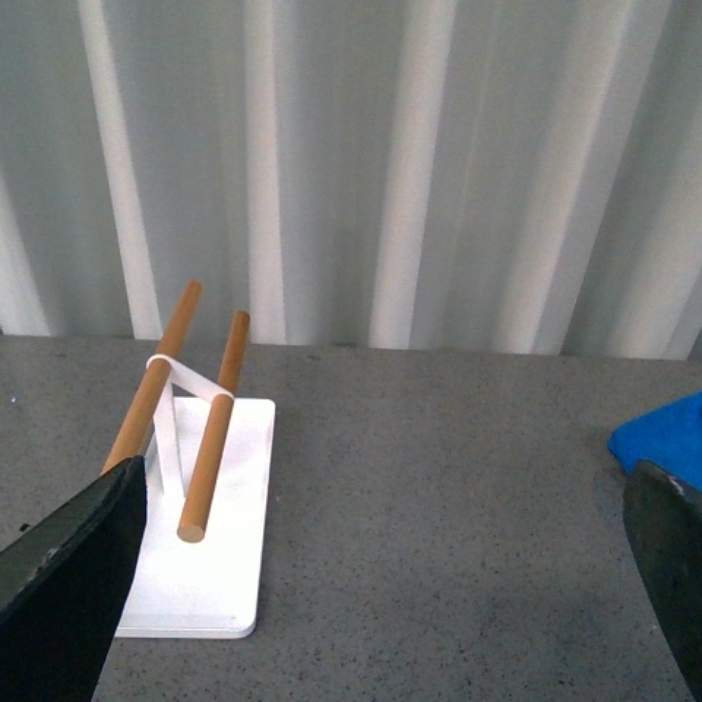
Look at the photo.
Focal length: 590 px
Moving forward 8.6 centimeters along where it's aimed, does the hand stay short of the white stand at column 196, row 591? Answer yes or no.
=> yes
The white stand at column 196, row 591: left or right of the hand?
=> left
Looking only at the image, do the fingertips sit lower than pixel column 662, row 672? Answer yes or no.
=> no
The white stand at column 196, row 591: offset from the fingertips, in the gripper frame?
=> left by 9.8 centimeters; down by 26.7 centimeters; forward by 18.8 centimeters
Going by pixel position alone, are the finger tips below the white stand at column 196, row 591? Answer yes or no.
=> no
